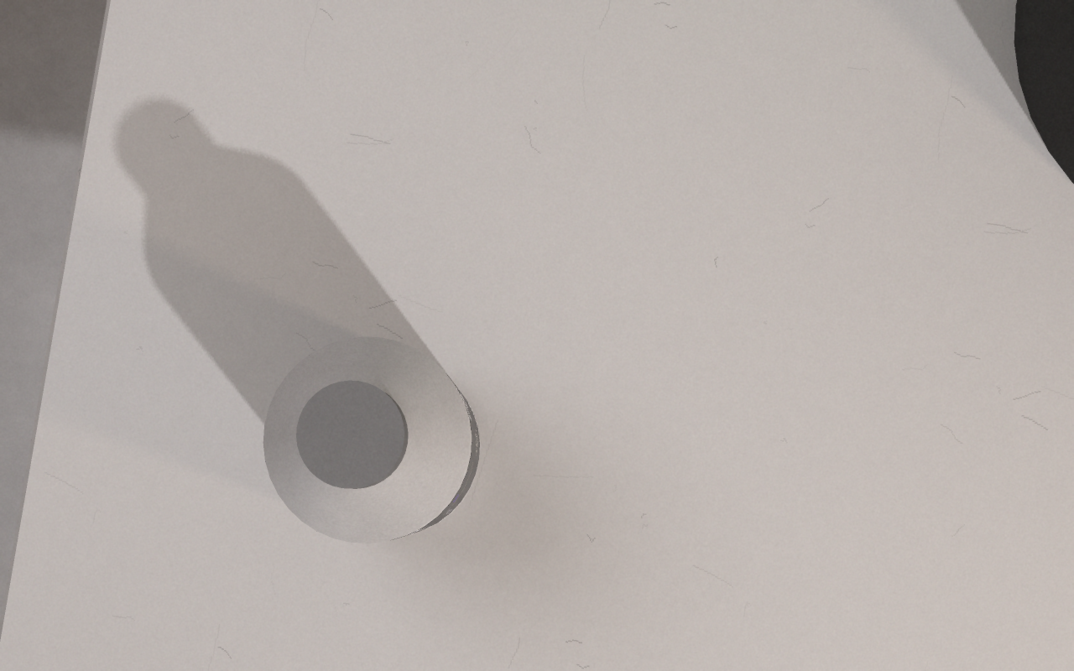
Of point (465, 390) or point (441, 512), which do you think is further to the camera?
point (465, 390)

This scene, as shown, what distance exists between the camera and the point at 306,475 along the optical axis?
1.537 feet

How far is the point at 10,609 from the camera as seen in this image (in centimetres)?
57.8

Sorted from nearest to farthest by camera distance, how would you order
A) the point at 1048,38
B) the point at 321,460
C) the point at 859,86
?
the point at 321,460 < the point at 1048,38 < the point at 859,86

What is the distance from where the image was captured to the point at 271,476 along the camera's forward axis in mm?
486

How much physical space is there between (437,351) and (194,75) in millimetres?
137

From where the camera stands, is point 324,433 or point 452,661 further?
point 452,661

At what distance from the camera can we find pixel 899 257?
0.590 metres

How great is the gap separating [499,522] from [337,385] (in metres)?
0.150

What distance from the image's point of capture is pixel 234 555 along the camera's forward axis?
22.82 inches

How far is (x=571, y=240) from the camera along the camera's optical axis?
59.1cm

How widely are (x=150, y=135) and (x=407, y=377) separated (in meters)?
0.180

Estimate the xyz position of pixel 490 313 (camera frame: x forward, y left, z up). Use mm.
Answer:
(588, 17, 8)

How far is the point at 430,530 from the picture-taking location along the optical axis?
581mm

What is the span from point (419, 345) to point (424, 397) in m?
0.113

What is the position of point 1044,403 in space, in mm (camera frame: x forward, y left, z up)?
(585, -184, -25)

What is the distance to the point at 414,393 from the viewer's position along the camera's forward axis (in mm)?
472

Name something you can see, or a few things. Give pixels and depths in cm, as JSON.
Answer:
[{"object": "bottle", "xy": [370, 441], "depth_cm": 44.6}]
